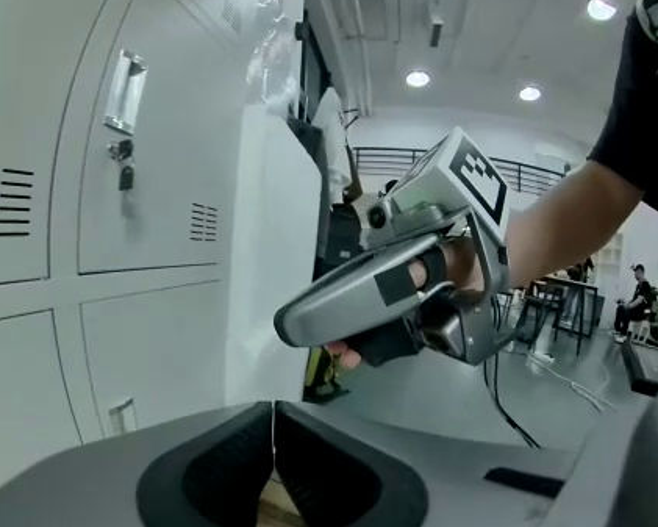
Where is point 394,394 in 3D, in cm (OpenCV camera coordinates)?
(40.1, 73.6, 125.3)

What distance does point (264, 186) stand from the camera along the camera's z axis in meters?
0.479

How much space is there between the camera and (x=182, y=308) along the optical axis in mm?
331

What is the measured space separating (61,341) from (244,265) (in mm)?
357

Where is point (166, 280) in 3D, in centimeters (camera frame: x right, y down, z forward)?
(-23.6, 2.2, 29.3)

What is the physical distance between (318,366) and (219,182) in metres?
0.845

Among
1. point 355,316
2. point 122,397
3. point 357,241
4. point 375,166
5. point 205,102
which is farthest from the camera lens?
point 375,166

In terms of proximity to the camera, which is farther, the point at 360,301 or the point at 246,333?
the point at 246,333

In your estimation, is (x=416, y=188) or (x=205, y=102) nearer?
(x=416, y=188)

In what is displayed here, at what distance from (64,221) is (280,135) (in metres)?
0.480

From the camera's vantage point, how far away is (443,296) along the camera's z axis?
17.0 centimetres

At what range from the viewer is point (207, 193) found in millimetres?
368

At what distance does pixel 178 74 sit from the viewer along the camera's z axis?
0.263m

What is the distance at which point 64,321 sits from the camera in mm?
144

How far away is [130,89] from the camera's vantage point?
0.193 m

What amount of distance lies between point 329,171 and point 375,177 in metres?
6.058

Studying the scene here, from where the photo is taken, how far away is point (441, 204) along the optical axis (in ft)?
0.509

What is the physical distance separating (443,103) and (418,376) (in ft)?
24.937

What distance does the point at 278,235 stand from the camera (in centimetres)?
59.1

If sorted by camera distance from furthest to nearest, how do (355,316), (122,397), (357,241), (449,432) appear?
1. (357,241)
2. (449,432)
3. (122,397)
4. (355,316)

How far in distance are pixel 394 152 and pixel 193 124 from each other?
24.042ft

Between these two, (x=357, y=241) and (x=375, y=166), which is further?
(x=375, y=166)

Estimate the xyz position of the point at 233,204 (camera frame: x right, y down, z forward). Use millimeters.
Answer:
(-191, -126, 454)
